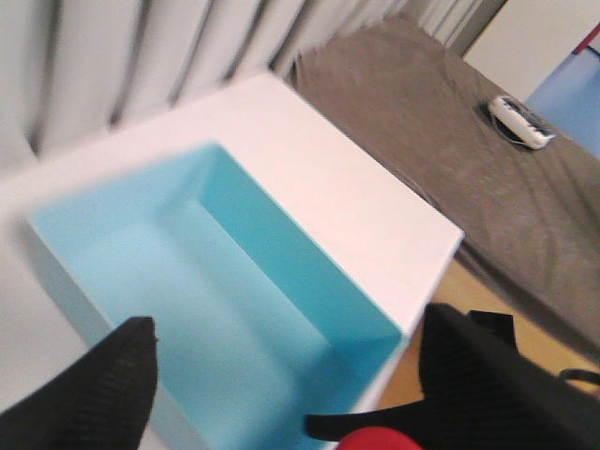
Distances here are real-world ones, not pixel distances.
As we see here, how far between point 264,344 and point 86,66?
0.357 m

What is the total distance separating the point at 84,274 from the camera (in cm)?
48.9

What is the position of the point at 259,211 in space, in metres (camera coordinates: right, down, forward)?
(-0.050, 0.009, 0.557)

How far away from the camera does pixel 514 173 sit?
921 mm

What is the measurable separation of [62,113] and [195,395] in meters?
0.343

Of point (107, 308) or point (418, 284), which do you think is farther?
point (418, 284)

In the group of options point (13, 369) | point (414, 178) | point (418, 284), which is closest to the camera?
point (13, 369)

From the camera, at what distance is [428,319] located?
0.105 meters

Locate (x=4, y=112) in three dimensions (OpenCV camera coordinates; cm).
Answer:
(-28.6, -8.8, 44.7)

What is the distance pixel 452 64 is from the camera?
1.135 meters

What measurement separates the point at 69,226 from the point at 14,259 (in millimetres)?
80

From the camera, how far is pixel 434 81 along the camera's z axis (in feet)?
3.473

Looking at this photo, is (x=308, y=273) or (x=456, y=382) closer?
(x=456, y=382)

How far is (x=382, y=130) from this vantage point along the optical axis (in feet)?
2.861

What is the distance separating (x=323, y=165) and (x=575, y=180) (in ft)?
1.871

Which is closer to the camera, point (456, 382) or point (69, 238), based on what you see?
point (456, 382)

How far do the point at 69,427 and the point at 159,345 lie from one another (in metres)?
0.438

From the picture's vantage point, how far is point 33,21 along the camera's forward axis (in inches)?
15.97

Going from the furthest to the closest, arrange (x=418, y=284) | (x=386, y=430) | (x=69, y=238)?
(x=418, y=284), (x=69, y=238), (x=386, y=430)

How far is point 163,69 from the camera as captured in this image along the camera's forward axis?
1.997 feet

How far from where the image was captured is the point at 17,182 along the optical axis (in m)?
0.524

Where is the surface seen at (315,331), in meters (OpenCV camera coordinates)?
(0.018, 0.156, 0.564)

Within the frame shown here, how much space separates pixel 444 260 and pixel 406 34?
2.198ft
